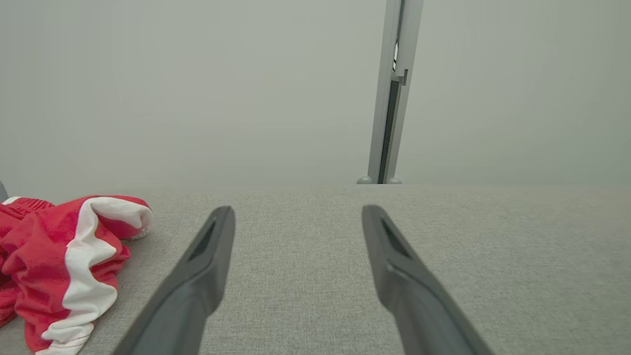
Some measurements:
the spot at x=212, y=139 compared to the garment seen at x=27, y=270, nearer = the garment seen at x=27, y=270
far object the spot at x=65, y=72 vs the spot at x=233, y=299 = the spot at x=65, y=72
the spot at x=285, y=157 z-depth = 80.9 cm
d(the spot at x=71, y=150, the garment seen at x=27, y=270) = 69.1 cm
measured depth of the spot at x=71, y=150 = 76.0 cm
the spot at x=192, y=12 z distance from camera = 66.5 cm
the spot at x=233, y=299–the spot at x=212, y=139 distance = 58.2 cm
